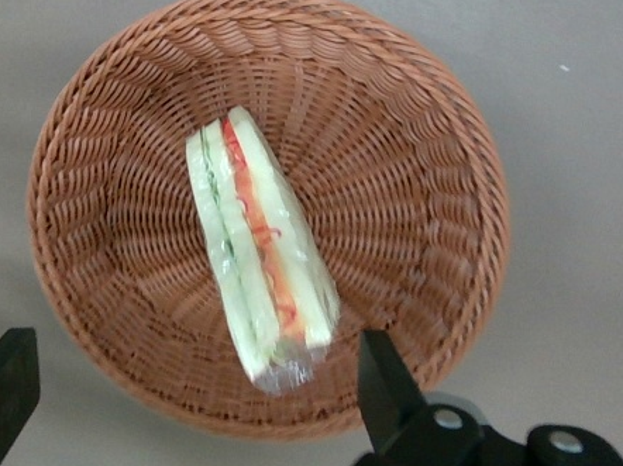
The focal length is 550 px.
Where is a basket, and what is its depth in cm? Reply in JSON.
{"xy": [409, 169], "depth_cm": 35.2}
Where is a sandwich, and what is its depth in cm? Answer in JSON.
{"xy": [258, 248], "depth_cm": 29.0}
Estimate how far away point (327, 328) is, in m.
0.268
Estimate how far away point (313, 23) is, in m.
0.292
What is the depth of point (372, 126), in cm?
34.6
